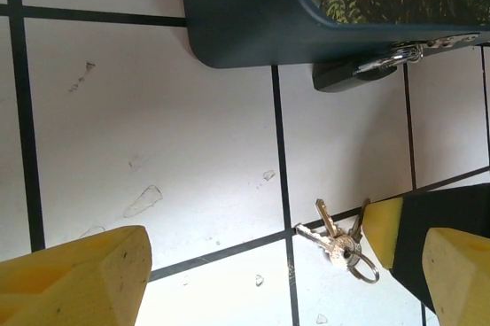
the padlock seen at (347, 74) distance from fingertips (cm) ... 9.0
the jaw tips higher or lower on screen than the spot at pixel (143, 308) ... higher
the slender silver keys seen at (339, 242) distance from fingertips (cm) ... 10.4
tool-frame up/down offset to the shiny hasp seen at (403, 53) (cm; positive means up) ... 3.1
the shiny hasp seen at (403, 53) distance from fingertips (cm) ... 9.6
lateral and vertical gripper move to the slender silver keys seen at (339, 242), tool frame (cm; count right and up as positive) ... 2.9, -7.1
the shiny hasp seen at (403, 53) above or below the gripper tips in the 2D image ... above
